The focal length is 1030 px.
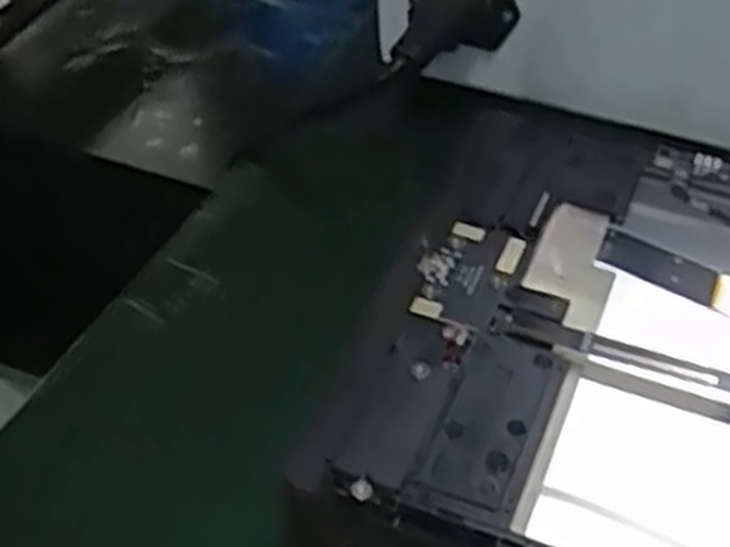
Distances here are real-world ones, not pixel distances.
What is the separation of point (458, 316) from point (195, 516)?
0.090 meters

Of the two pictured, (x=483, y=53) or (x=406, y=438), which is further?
(x=483, y=53)

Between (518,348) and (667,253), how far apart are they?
0.187 ft

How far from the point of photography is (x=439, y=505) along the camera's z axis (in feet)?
0.741

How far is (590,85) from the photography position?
0.382 metres

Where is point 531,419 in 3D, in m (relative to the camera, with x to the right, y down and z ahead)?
(0.040, 0.035, 0.242)

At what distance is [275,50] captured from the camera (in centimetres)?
50.6

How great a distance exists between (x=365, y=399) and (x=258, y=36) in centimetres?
31.0

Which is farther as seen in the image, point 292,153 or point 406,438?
point 292,153

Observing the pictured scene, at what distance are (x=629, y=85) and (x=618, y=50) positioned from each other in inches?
0.59

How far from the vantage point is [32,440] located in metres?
0.289

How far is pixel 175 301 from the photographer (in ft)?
1.137

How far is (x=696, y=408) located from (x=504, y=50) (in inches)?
7.30

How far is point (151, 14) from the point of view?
533 millimetres

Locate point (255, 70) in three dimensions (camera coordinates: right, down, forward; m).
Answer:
(-0.052, -0.096, 0.498)

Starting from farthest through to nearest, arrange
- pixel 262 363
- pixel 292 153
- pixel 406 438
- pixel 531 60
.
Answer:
pixel 292 153, pixel 531 60, pixel 262 363, pixel 406 438

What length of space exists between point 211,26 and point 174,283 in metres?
0.217

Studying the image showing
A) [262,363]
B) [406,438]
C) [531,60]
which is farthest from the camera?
[531,60]

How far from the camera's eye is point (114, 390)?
0.311 metres

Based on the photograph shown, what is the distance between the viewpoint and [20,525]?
10.59 inches

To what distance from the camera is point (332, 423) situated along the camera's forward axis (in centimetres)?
24.4

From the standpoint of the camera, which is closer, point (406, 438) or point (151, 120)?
point (406, 438)

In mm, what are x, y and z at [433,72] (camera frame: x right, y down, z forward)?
(28, -81, 417)
